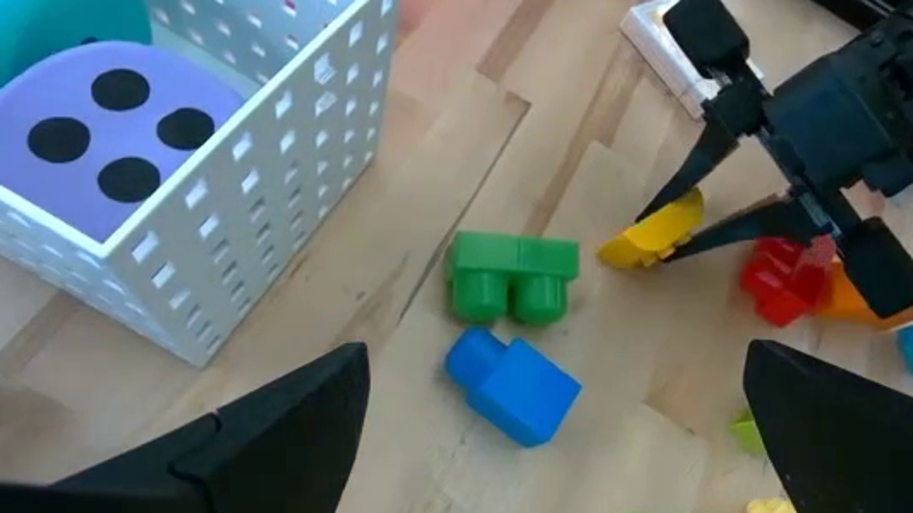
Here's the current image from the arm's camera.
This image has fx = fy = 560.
From the camera's view, the space between the blue brick near (x=510, y=385) and the purple die near (x=102, y=115) lies on which side of the blue brick near (x=510, y=385), left or right?
left
With a horizontal ruler's zero at the left edge of the photo, which has the larger reading, the blue brick near (x=510, y=385) or the purple die near (x=102, y=115)?
the blue brick
Suppose scene points in front of the lens get negative z values. Which object's z is the minimum of the two, the green brick near (x=515, y=277) or the purple die near (x=102, y=115)?
the green brick
